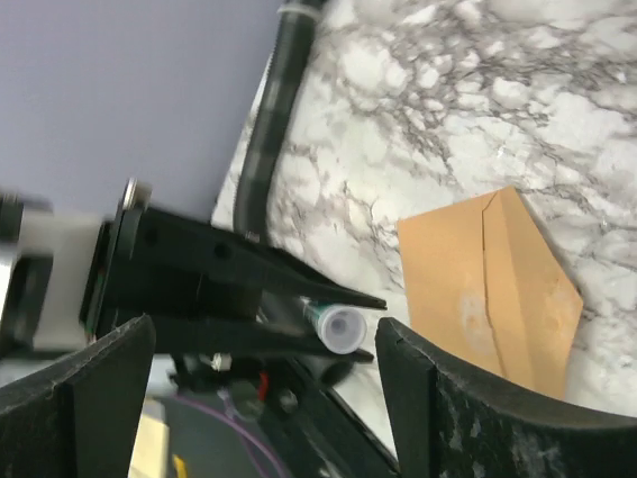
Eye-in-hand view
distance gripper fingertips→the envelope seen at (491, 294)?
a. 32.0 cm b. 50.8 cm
a

